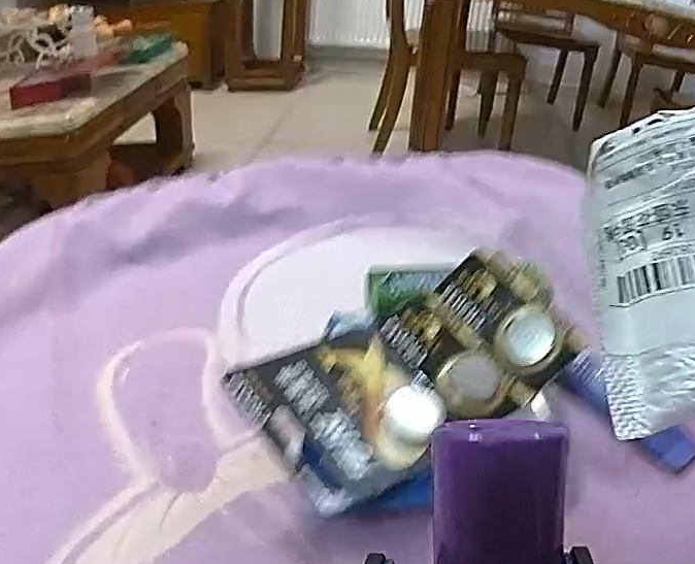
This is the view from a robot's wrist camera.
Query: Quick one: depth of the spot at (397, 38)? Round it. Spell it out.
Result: two hundred seventeen centimetres
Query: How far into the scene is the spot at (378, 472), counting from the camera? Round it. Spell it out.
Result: eighteen centimetres
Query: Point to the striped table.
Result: can't see any striped table
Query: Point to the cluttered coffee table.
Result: (9, 119)
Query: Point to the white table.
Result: not in frame
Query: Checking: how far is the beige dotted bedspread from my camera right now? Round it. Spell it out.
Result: not in this picture
